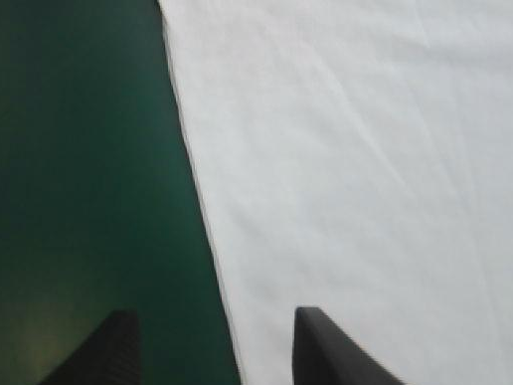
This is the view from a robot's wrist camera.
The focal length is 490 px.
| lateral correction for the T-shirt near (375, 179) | right |
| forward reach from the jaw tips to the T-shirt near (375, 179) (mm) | 138 |
